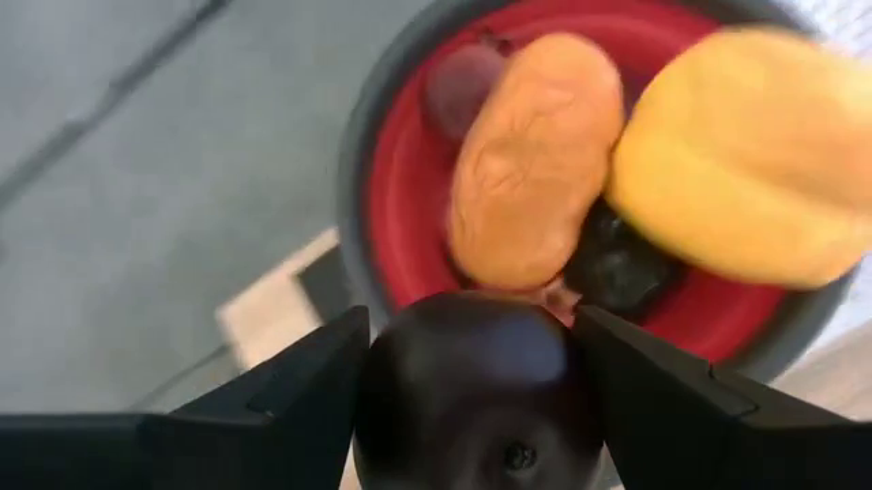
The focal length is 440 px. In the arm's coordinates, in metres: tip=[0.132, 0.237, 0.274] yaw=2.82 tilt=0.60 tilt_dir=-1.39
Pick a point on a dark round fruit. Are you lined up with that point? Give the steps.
Dark round fruit: at (476, 395)
Going straight down, the gripper lands at: (479, 326)
Error right in the picture ≈ 0.006 m
Error up in the picture ≈ -0.013 m
Picture right, in the arm's axes = (cos(yaw), sin(yaw)) = (cos(2.82), sin(2.82)) = (-0.949, 0.316)
Picture up, in the arm's axes = (-sin(yaw), cos(yaw)) = (-0.316, -0.949)
Move = error right · picture right + error up · picture up = 0.006 · (-0.949, 0.316) + (-0.013) · (-0.316, -0.949) = (-0.002, 0.014) m
New position = tip + move = (0.132, 0.237) + (-0.002, 0.014) = (0.130, 0.251) m
Distance to move = √((-0.002)² + 0.014²) = 0.014 m
Lined up (within 0.02 m)? 0.014 < 0.02, so yes
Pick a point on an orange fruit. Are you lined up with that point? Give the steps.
Orange fruit: at (536, 155)
Going straight down, the gripper lands at: (479, 326)
Error right in the picture ≈ 0.013 m
Error up in the picture ≈ 0.056 m
Picture right, in the arm's axes = (cos(yaw), sin(yaw)) = (cos(2.82), sin(2.82)) = (-0.949, 0.316)
Picture up, in the arm's axes = (-sin(yaw), cos(yaw)) = (-0.316, -0.949)
Move = error right · picture right + error up · picture up = 0.013 · (-0.949, 0.316) + 0.056 · (-0.316, -0.949) = (-0.030, -0.049) m
New position = tip + move = (0.132, 0.237) + (-0.030, -0.049) = (0.102, 0.188) m
Distance to move = √((-0.030)² + (-0.049)²) = 0.057 m
Lined up (within 0.02 m)? 0.057 ≥ 0.02, so no
